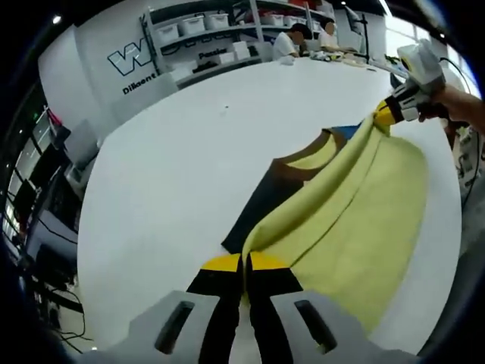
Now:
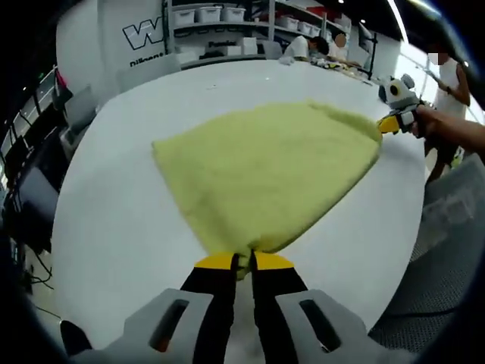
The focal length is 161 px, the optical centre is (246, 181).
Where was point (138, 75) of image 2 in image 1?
[133, 101]
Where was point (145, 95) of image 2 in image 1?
[146, 128]
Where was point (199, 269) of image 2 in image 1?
on the gripper
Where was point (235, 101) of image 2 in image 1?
[264, 129]
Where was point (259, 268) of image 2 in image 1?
on the gripper
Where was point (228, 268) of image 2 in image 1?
on the gripper
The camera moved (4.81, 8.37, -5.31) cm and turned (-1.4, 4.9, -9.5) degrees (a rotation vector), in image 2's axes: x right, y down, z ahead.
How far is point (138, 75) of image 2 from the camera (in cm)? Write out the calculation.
Match in image 1: (133, 101)
Lens distortion: too large to triangulate
Depth by eye ≈ 69.0 cm
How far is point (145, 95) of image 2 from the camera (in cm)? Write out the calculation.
Match in image 1: (146, 128)
Lens distortion: too large to triangulate
Depth by eye ≈ 45.3 cm
